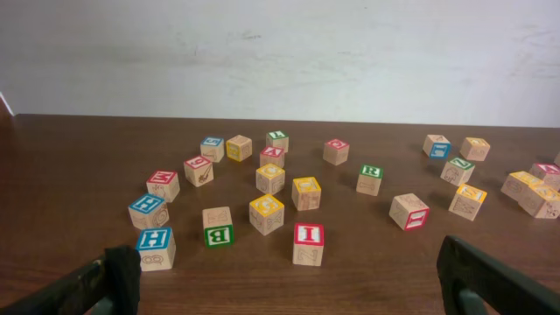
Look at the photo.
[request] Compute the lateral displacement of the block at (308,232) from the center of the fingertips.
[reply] Close to 1.1 in to the right.
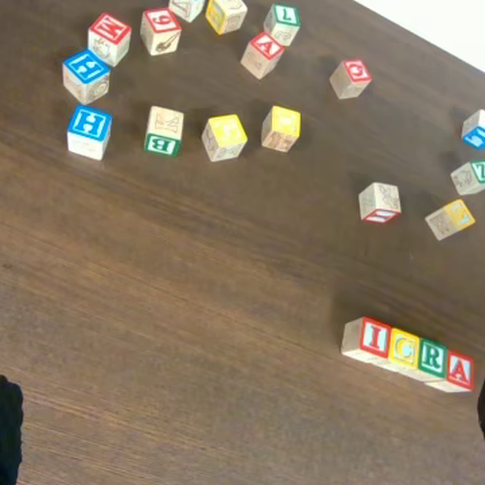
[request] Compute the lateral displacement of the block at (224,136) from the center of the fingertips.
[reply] Close to 0.5 in to the left.
